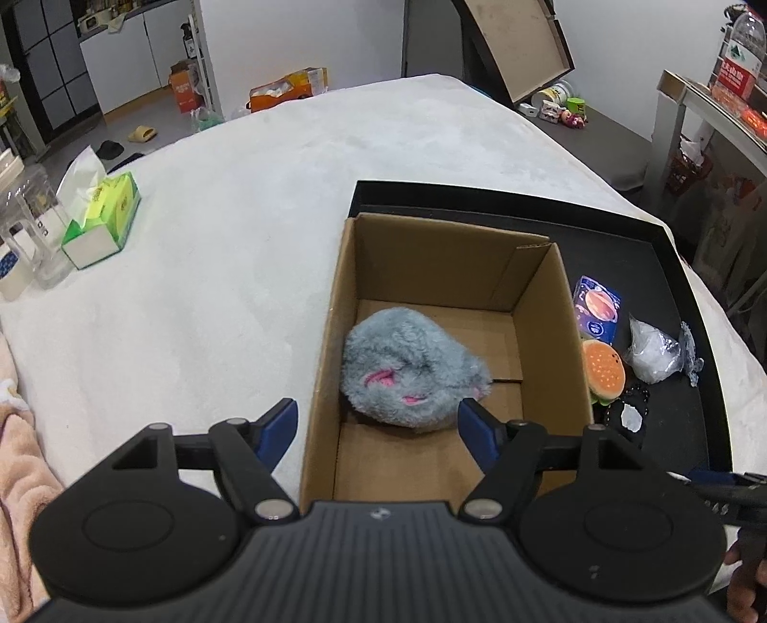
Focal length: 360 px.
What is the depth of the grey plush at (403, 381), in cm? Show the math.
True size ≈ 7.0 cm
Endpoints: (375, 418), (444, 331)
Size in pixels = sqrt((444 - 375)^2 + (418 - 331)^2) = 111 px
Distance = focal length * true size / size in pixels = 360 * 7.0 / 111 = 22.7 cm
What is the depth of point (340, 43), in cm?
122.6
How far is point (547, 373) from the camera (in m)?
0.229
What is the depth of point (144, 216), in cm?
42.5
